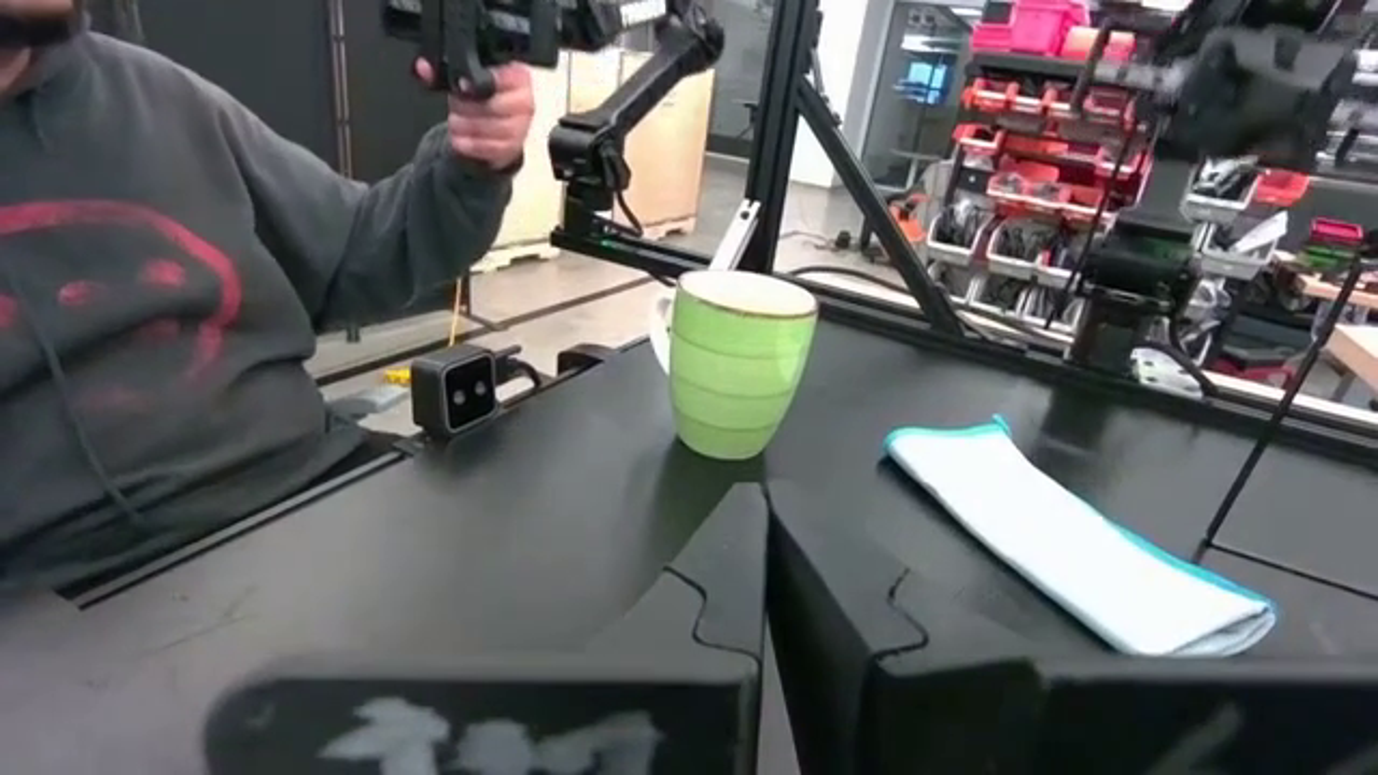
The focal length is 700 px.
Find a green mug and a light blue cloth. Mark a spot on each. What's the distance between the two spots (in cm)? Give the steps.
Green mug: pixel (735, 326), depth ≈ 40.3 cm
Light blue cloth: pixel (1146, 599), depth ≈ 34.5 cm
Offset in the image plane ≈ 24.7 cm
Depth offset = 40.3 − 34.5 = 5.8 cm
Distance = √(offset in the image plane² + depth offset²) = √(24.7² + 5.8²) = 25.4 cm
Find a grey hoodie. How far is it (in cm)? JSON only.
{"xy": [194, 246], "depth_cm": 42.5}
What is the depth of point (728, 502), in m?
0.094
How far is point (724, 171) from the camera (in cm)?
484.0
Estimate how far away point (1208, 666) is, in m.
0.034
